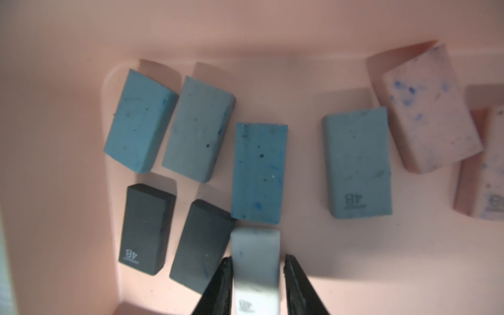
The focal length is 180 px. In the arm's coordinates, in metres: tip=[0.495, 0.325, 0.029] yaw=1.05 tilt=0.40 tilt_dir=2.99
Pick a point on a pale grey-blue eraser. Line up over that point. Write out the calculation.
Pale grey-blue eraser: at (256, 245)
Where the gripper would land: (254, 263)
Gap right in the picture ≈ 0.002 m
Gap up in the picture ≈ 0.011 m
Picture right, in the arm's axes = (cos(yaw), sin(yaw)) = (cos(1.05), sin(1.05)) = (0.498, 0.867)
Picture up, in the arm's axes = (-sin(yaw), cos(yaw)) = (-0.867, 0.498)
Move = gap right × picture right + gap up × picture up = 0.002 × (0.498, 0.867) + 0.011 × (-0.867, 0.498) = (-0.009, 0.007) m
Goal = tip + move = (0.495, 0.325) + (-0.009, 0.007) = (0.486, 0.332) m
Distance to move = √((-0.009)² + 0.007²) = 0.011 m
Already lined up (within 0.02 m)? 0.011 < 0.02, so yes
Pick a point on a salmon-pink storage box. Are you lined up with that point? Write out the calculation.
Salmon-pink storage box: at (354, 259)
Where the gripper would land: (254, 263)
Gap right in the picture ≈ 0.053 m
Gap up in the picture ≈ 0.002 m
Picture right, in the arm's axes = (cos(yaw), sin(yaw)) = (cos(1.05), sin(1.05)) = (0.498, 0.867)
Picture up, in the arm's axes = (-sin(yaw), cos(yaw)) = (-0.867, 0.498)
Move = gap right × picture right + gap up × picture up = 0.053 × (0.498, 0.867) + 0.002 × (-0.867, 0.498) = (0.025, 0.047) m
Goal = tip + move = (0.495, 0.325) + (0.025, 0.047) = (0.520, 0.372) m
Distance to move = √(0.025² + 0.047²) = 0.053 m
Lined up (within 0.02 m)? 0.053 ≥ 0.02, so no
